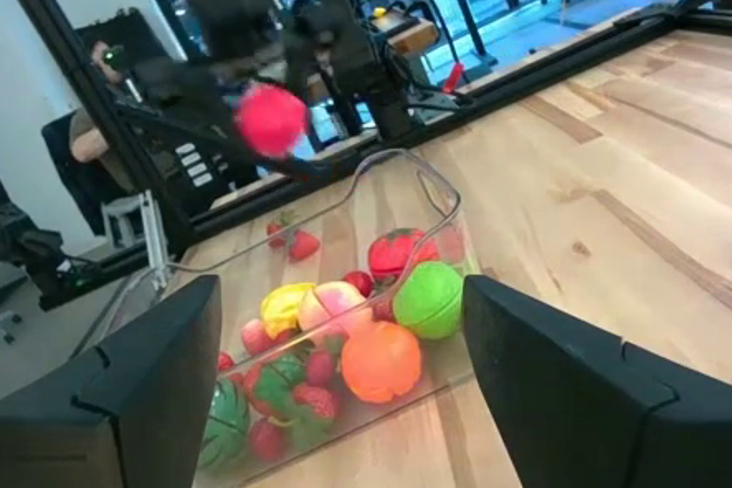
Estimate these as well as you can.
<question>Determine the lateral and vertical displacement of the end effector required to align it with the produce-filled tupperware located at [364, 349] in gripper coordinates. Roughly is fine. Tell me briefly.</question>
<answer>You'd move 2 cm right and 13 cm down.</answer>
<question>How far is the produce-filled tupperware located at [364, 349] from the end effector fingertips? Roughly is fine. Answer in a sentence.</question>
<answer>Right now, the produce-filled tupperware located at [364, 349] is 21 cm from the gripper tips.</answer>
